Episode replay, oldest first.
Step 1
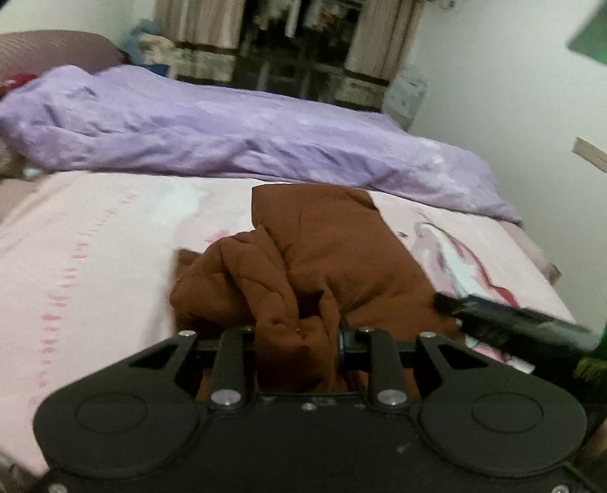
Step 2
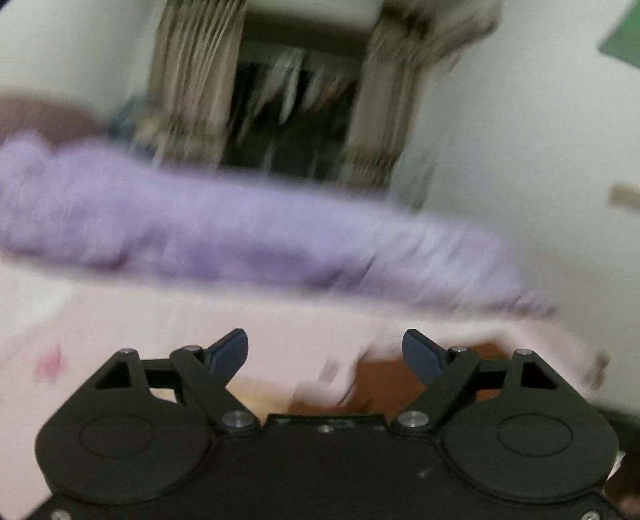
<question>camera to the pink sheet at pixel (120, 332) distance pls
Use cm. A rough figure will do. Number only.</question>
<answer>32</answer>
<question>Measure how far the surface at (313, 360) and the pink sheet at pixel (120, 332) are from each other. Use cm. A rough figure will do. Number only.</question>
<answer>26</answer>
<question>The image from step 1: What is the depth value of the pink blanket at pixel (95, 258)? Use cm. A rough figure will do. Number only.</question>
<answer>32</answer>
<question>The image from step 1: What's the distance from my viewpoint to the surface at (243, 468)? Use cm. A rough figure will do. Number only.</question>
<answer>4</answer>
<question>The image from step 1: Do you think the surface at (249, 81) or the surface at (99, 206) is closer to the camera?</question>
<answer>surface at (99, 206)</answer>
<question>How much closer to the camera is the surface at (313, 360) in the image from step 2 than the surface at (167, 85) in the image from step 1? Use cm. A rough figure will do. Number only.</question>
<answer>89</answer>
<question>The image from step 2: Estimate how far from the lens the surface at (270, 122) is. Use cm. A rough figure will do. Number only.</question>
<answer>303</answer>
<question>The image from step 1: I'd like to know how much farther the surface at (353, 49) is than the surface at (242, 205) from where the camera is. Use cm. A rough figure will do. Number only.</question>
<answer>163</answer>
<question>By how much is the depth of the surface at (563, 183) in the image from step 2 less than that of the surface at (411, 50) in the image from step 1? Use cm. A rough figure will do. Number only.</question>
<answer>116</answer>
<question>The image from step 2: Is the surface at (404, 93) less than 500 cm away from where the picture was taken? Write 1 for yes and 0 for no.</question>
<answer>1</answer>
